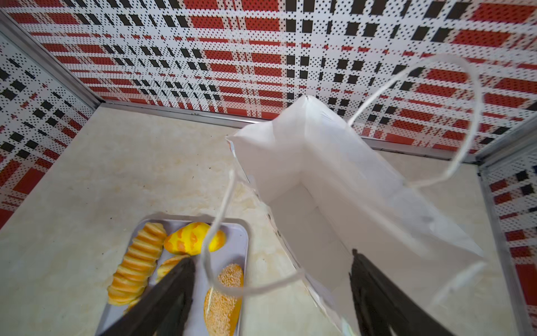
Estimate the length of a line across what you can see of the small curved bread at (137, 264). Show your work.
Real span ≈ 6.2 cm
Opposite edges: (123, 257), (152, 272)
Apparent span = √((152 - 123)² + (272 - 257)²) = 33 px
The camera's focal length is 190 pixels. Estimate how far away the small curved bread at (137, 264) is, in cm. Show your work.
Depth = focal length × real span / apparent span = 190 × 6.2 / 33 = 35.7 cm
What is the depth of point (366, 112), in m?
0.485
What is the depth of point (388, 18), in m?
0.305
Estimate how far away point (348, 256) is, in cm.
38.2
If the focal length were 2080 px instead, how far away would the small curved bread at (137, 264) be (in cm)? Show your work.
Depth = focal length × real span / apparent span = 2080 × 6.2 / 33 = 390.8 cm
